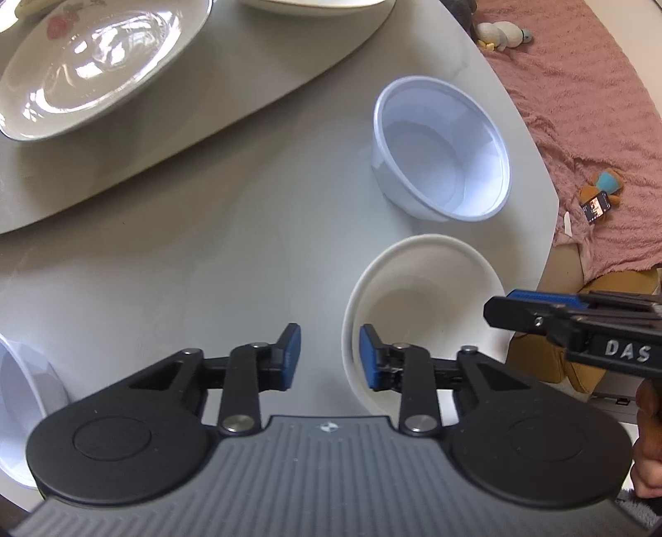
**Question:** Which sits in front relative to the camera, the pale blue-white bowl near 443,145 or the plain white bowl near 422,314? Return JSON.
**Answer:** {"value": "plain white bowl"}

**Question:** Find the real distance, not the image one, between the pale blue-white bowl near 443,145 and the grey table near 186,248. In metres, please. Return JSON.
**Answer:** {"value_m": 0.196}

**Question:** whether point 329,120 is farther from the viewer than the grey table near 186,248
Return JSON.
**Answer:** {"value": true}

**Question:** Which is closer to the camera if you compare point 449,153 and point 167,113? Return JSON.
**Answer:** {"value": "point 167,113"}

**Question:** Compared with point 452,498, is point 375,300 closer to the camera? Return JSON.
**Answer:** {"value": false}

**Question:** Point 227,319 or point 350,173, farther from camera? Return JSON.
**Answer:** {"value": "point 350,173"}

